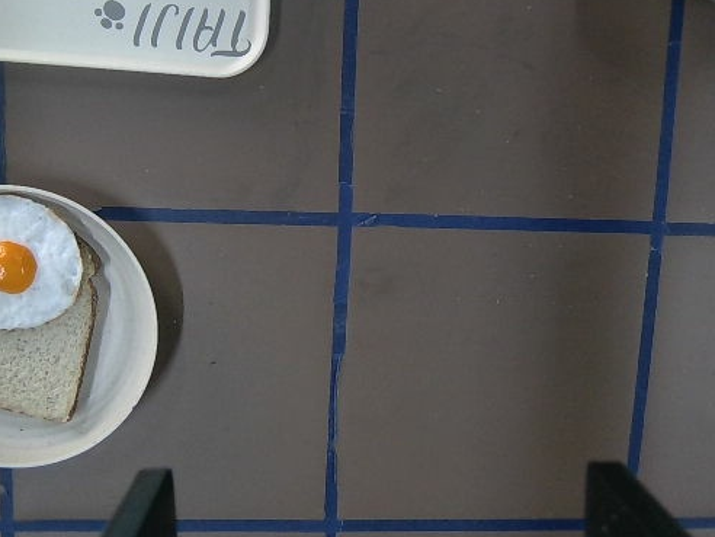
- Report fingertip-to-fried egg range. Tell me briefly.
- Approximately 365 millimetres.
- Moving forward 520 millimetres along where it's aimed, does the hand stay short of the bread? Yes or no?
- no
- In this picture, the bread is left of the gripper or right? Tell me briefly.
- Left, I think.
